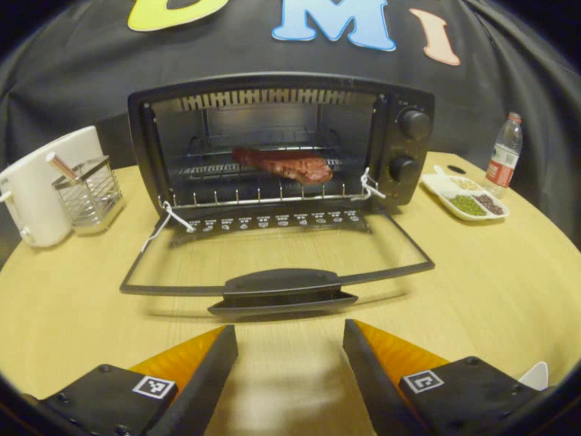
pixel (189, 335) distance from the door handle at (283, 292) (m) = 0.100
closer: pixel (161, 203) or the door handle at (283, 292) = door handle at (283, 292)
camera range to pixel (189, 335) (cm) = 16.6
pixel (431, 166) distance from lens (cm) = 51.3
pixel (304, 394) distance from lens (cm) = 12.5
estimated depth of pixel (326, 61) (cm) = 47.5
